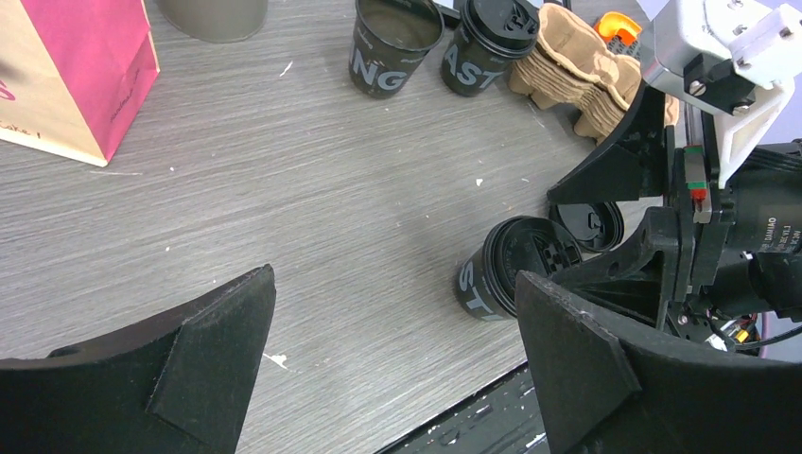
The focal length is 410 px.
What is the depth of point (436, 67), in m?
0.505
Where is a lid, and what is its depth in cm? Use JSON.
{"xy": [505, 18], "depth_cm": 42.0}
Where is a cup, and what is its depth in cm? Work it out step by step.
Location: (494, 40)
Endpoints: (454, 32), (521, 58)
Size in the image = sqrt((521 - 454)**2 + (58 - 32)**2) = 72 px
Real size ~ 7.6 cm
Distance from the camera = focal length * real size / size in the image = 410 * 7.6 / 72 = 43.3 cm
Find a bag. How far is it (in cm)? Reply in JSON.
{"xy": [78, 63], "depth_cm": 25.9}
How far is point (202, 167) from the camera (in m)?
0.364
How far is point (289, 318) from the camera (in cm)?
34.6
